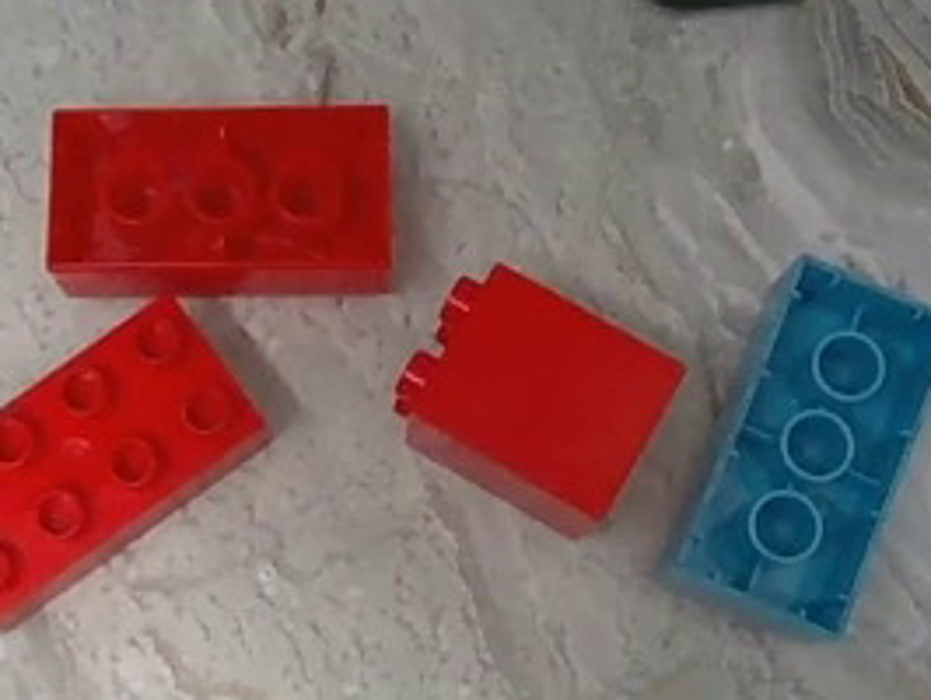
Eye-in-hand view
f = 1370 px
Suppose someone rolled the stubby red brick located at [544, 397] directly at the long red brick located at [82, 460]. Would it head toward the right or left of the photo? Answer in JSON. Answer: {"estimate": "left"}
If the long red brick located at [82, 460] should be pushed toward the light blue six-stud brick located at [817, 446], do the fingers go on its right or left side in the camera image? Answer in JSON. Answer: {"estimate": "left"}
Which way should I slide the crop box to centre the light blue six-stud brick located at [817, 446], left or right? Answer in JSON. Answer: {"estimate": "right"}
